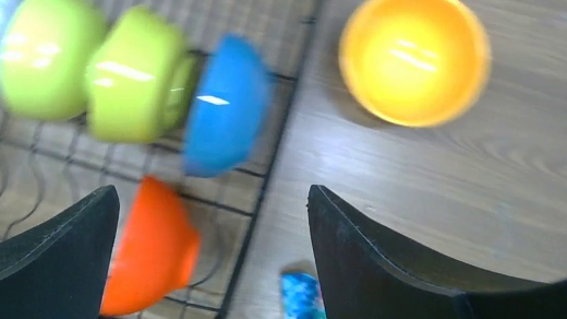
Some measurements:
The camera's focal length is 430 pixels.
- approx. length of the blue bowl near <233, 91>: 103 millimeters.
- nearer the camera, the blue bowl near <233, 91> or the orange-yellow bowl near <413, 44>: The blue bowl.
